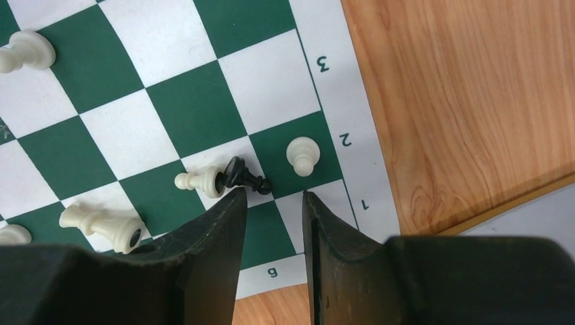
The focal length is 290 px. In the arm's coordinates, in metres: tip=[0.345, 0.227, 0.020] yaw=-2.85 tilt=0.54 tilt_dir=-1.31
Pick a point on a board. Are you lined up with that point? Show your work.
Board: pixel (186, 84)
Going straight down, the gripper lands at: (273, 193)
Gap right in the image ≈ -0.039 m
Gap up in the image ≈ 0.055 m
Image right, in the arm's axes = (cos(yaw), sin(yaw)) = (cos(-2.85), sin(-2.85)) = (-0.958, -0.287)
Image up, in the arm's axes = (-sin(yaw), cos(yaw)) = (0.287, -0.958)
Move = gap right × image right + gap up × image up = -0.039 × (-0.958, -0.287) + 0.055 × (0.287, -0.958) = (0.053, -0.041) m
Target = tip + move = (0.345, 0.227) + (0.053, -0.041) = (0.398, 0.186) m
Distance to move = √(0.053² + (-0.041)²) = 0.067 m
Lined up (within 0.02 m)? 0.067 ≥ 0.02, so no
